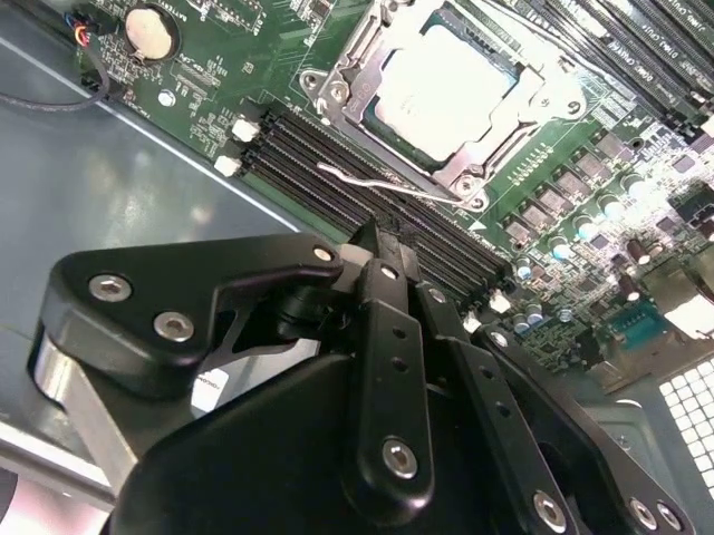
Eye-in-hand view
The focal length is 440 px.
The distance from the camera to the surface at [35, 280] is 14cm.
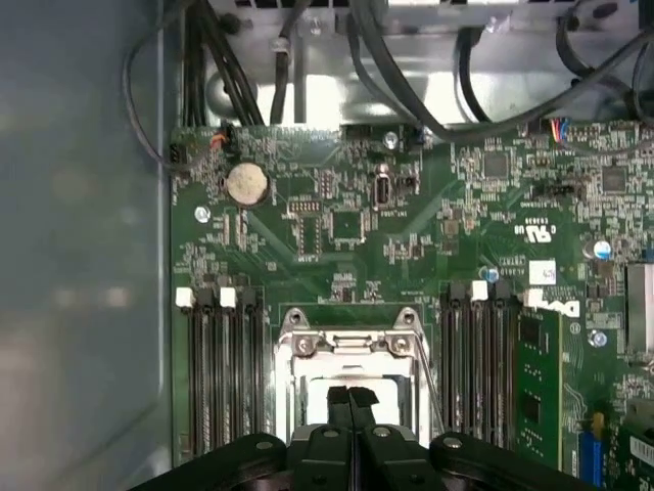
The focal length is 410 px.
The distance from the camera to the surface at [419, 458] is 10cm.
